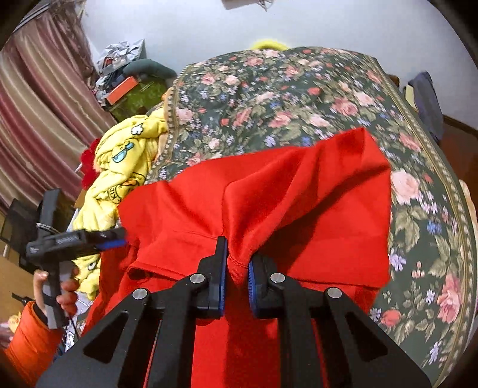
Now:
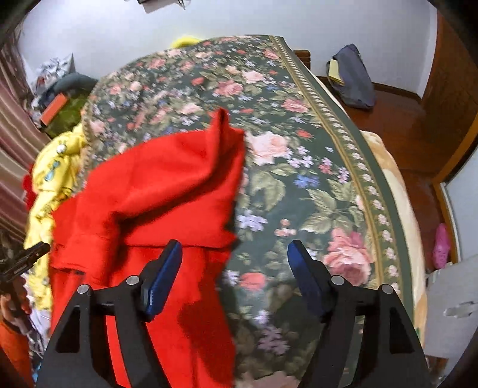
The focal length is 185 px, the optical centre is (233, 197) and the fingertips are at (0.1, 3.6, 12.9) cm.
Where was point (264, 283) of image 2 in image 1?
[398, 320]
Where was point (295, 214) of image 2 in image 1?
[426, 257]
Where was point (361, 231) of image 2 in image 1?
[460, 278]
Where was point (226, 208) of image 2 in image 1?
[382, 247]
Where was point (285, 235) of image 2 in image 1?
[418, 277]
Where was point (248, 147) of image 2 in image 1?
[390, 183]
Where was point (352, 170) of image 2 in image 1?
[458, 221]
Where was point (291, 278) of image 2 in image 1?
[414, 315]
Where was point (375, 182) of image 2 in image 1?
[469, 234]
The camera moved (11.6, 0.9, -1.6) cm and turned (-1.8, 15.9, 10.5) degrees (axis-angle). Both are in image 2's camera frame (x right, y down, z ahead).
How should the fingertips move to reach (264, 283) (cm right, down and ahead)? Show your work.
In image 1: (398, 320)
Lens distortion: too large to triangulate
Depth ≈ 14.9 cm
Right of the camera ≈ 2.8 cm
Down from the camera ≈ 7.7 cm
From the fingertips = (right, down, depth) - fingertips = (2.8, 7.7, 14.9) - (0.1, 3.6, 12.9) = (2.7, 4.1, 2.0) cm
Would the fingertips close on that exact spot? no
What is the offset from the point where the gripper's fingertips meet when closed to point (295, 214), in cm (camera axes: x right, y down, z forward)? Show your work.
In image 1: (426, 257)
Lens distortion: too large to triangulate
Depth ≈ 17.5 cm
Right of the camera ≈ 6.2 cm
Down from the camera ≈ 1.7 cm
From the fingertips = (right, down, depth) - fingertips = (6.2, 1.7, 17.5) - (0.1, 3.6, 12.9) = (6.1, -1.9, 4.6) cm
Would the fingertips close on that exact spot? no
